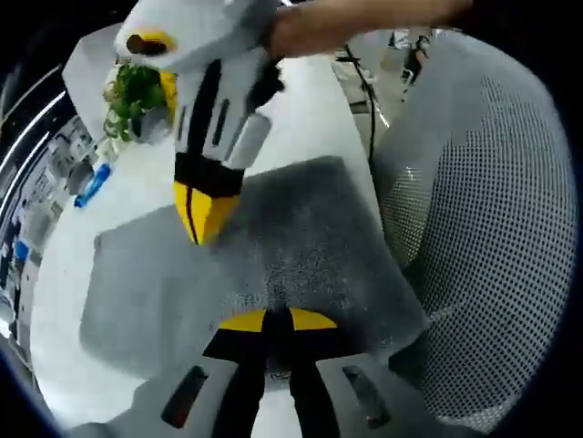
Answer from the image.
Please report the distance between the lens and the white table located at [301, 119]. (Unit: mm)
About 273 mm from the camera.

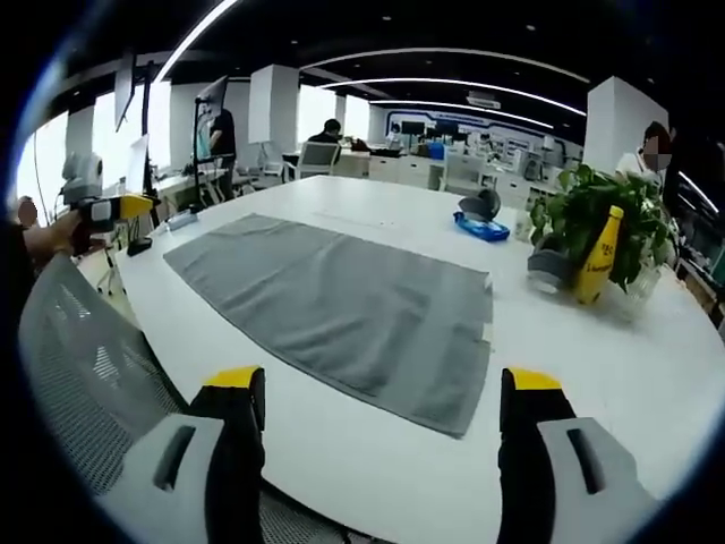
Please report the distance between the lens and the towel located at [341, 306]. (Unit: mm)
About 338 mm from the camera.

